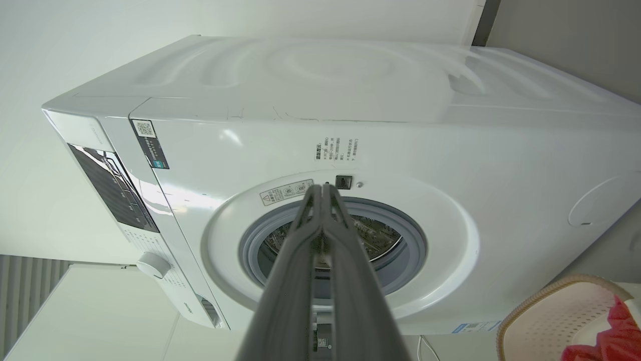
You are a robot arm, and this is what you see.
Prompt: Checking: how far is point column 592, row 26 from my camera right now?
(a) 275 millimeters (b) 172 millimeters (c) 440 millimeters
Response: c

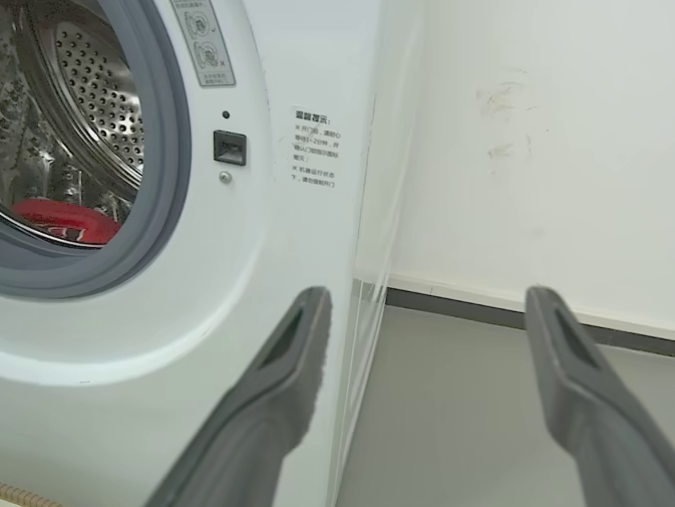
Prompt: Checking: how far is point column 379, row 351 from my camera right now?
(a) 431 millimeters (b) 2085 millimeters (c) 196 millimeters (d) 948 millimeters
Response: d

